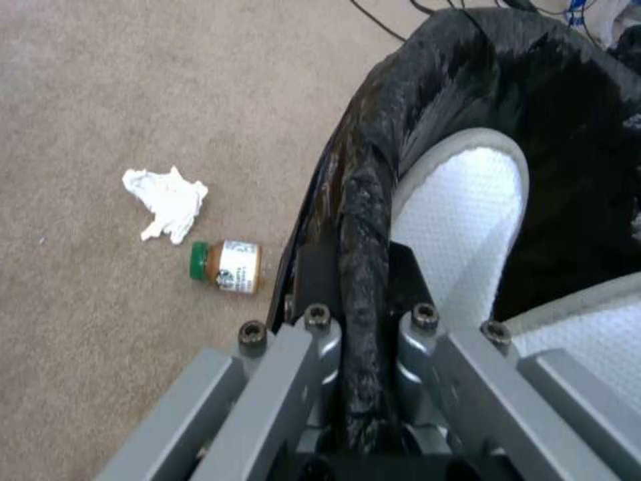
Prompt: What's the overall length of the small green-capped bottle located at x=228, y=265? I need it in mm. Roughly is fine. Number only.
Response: 91

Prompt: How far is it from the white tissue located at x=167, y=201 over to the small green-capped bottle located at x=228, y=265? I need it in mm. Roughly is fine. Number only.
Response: 131

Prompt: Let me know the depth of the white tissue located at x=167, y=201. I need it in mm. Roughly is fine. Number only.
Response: 477

